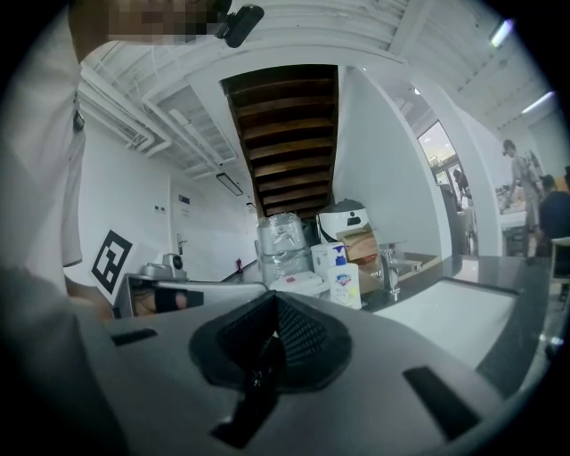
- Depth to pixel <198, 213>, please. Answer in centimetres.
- roughly 243.0 centimetres
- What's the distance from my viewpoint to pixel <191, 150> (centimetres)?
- roughly 168.9 centimetres
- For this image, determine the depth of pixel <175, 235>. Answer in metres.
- roughly 1.742 metres
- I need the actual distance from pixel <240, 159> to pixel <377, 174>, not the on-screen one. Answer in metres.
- roughly 2.244 metres
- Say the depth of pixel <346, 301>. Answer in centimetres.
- roughly 33.3 centimetres
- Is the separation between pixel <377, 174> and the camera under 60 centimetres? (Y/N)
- N
